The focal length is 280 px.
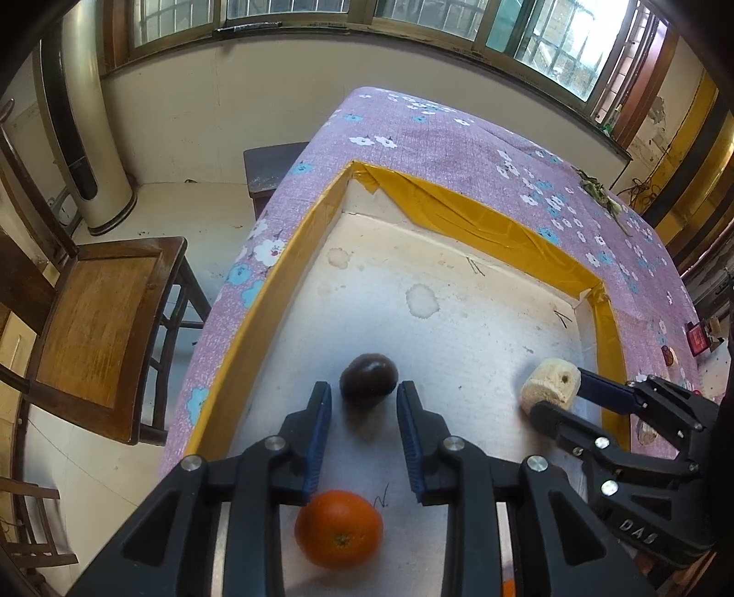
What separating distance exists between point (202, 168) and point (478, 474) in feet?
5.467

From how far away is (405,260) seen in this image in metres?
0.180

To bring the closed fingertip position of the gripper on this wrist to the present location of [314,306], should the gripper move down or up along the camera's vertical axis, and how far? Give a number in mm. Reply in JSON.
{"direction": "up", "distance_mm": 40}

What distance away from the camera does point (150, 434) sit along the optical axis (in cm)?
37.3

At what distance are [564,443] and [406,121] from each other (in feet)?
1.294

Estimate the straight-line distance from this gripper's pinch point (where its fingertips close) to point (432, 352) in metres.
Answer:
0.047

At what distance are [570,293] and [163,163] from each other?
5.944 feet

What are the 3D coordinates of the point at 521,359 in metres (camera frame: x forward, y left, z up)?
(0.162, -0.104, -0.028)

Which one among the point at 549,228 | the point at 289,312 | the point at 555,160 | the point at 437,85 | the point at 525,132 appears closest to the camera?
the point at 289,312

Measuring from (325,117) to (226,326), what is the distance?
117.6cm

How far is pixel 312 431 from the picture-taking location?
3.24 inches

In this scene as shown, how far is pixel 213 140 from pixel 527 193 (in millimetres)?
1395

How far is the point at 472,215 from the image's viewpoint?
6.85 inches

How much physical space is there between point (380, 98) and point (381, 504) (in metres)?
0.510

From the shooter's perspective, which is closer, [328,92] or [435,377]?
[435,377]

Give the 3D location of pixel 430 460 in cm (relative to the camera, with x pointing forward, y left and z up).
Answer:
(7.1, -2.0, -4.1)

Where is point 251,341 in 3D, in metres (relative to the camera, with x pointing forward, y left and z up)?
(0.102, 0.042, -0.010)

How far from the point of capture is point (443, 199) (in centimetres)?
17.0

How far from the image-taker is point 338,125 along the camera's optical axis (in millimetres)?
282

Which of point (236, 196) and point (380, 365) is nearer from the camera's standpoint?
point (380, 365)

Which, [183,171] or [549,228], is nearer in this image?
[549,228]

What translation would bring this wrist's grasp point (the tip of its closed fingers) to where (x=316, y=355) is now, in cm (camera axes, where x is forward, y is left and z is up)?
(0.6, 2.2, 1.5)

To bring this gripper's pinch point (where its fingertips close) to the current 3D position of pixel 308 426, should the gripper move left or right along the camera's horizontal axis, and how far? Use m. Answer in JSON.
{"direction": "left", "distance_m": 0.017}

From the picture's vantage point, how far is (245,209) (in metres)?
1.210

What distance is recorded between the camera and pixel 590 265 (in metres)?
0.247

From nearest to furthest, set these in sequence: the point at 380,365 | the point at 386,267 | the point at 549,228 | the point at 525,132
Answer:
the point at 380,365 → the point at 386,267 → the point at 549,228 → the point at 525,132

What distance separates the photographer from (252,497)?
2.08 inches
